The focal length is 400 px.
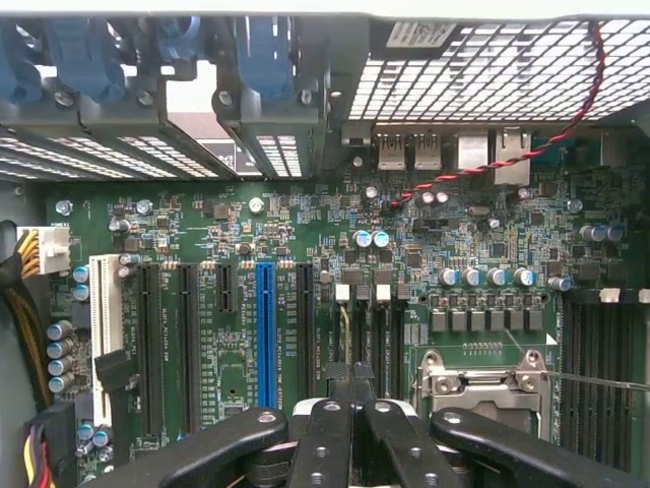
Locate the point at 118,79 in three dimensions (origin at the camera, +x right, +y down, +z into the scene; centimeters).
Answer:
(-5.0, -4.1, 9.6)

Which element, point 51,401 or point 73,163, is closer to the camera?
point 73,163

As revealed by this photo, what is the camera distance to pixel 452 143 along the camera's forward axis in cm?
19.3

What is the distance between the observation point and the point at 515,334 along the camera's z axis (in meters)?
0.220

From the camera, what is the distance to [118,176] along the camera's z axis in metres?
0.193

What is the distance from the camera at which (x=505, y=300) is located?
219mm

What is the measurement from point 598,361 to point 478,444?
17.7 cm

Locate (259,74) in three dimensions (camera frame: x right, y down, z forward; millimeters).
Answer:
(-15, -40, 92)

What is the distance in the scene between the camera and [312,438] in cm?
8.9

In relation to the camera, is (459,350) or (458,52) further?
(459,350)

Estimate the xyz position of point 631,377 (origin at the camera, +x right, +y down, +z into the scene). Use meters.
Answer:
(0.172, 0.072, 0.221)

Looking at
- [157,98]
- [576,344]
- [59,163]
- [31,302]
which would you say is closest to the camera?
[157,98]

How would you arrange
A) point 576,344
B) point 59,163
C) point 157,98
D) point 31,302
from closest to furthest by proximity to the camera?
point 157,98
point 59,163
point 31,302
point 576,344

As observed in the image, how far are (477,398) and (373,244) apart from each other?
100 mm

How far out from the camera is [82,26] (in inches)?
3.34

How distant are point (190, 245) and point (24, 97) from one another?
122 mm

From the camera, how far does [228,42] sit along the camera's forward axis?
0.318 ft

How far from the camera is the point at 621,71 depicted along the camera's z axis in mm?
126

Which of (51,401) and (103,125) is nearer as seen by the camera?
(103,125)

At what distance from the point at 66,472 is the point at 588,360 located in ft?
0.939

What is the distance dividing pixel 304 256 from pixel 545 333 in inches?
5.54

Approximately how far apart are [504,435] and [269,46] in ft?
0.339

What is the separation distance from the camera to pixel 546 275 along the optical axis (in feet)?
0.719
